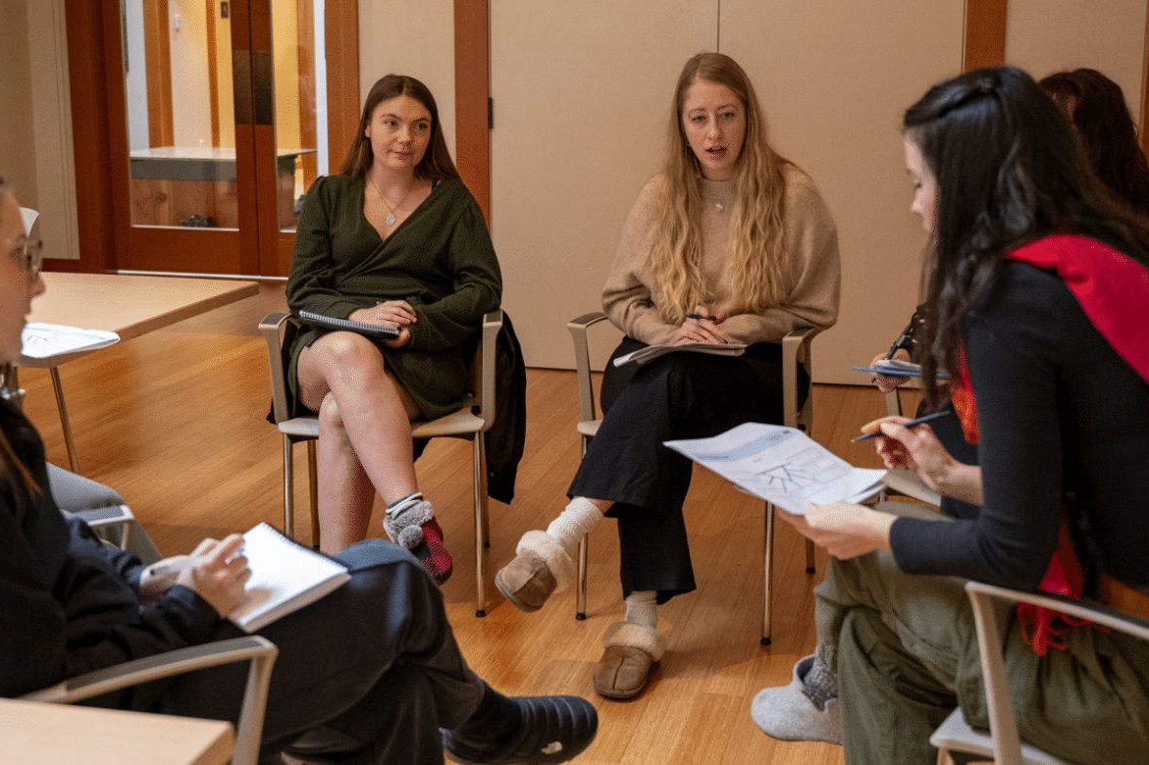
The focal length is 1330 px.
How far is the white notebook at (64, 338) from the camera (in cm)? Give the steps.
Opposite edges: (21, 336), (120, 339)
Physical span ≈ 21.3 cm
Apparent span = sqrt((120 - 21)^2 + (339 - 336)^2) = 99 px
Distance from the camera = focal length * physical span / apparent span = 1330 * 21.3 / 99 = 286.2 cm
